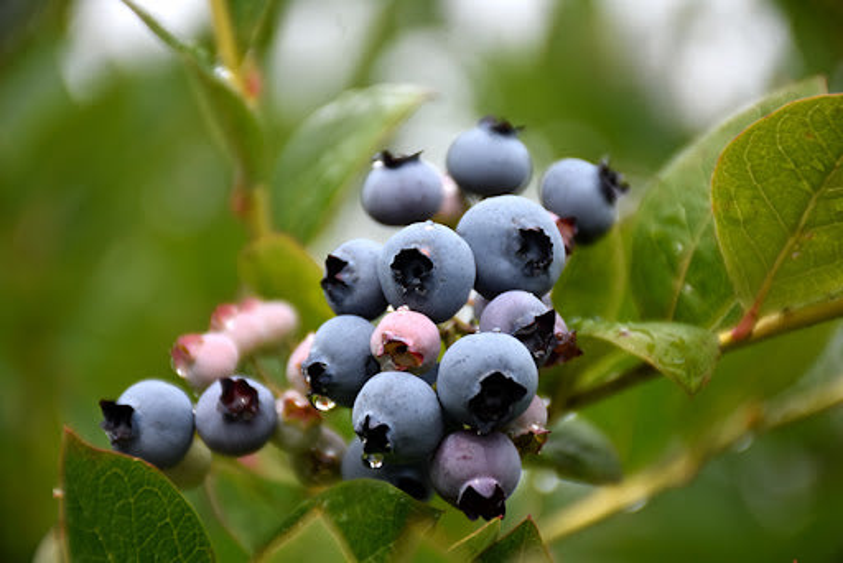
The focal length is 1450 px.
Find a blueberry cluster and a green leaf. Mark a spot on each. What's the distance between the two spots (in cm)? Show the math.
Blueberry cluster: pixel (397, 336), depth ≈ 18.6 cm
Green leaf: pixel (690, 229), depth ≈ 22.7 cm
Offset across the image ≈ 4.8 cm
Depth offset = 22.7 − 18.6 = 4.1 cm
Distance = √(offset across the image² + depth offset²) = √(4.8² + 4.1²) = 6.3 cm
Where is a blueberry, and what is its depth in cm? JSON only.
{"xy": [512, 246], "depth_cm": 19.4}
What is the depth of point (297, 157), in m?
0.267
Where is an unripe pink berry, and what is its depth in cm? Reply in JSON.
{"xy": [405, 341], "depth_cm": 18.6}
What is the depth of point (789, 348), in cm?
28.2
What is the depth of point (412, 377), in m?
0.187
